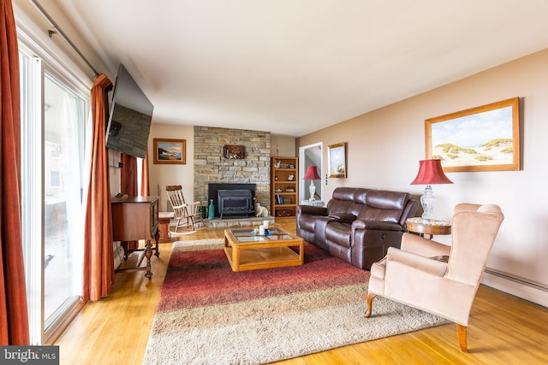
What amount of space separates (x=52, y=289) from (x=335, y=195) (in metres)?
4.15

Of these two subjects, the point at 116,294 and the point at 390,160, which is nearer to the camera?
the point at 116,294

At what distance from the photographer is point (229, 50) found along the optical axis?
7.96 ft

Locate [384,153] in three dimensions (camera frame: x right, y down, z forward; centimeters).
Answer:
(185, -49, 430)

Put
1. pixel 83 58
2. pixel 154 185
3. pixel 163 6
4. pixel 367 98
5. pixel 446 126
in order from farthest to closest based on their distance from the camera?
pixel 154 185 > pixel 367 98 > pixel 446 126 > pixel 83 58 > pixel 163 6

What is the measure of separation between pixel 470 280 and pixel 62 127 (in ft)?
10.8

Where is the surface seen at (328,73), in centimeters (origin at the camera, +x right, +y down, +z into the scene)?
(63, -126, 296)

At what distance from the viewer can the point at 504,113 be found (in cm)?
265

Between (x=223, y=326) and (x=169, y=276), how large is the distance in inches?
50.4

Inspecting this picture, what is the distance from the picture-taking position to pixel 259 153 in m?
6.63

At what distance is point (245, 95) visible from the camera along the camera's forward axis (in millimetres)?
3748

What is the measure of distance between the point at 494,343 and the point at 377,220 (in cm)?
165

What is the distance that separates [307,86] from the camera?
3400mm

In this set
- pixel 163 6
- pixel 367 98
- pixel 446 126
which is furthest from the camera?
pixel 367 98

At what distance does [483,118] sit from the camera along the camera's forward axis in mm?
2852

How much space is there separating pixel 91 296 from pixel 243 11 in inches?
107

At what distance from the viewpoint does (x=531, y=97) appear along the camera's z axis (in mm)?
2480

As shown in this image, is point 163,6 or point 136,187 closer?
point 163,6

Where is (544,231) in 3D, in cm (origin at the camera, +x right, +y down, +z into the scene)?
(253, 46, 239)

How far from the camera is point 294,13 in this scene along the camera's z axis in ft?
6.14

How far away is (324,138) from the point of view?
20.1ft

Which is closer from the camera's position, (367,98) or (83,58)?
(83,58)

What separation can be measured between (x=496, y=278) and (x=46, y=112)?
14.6 ft
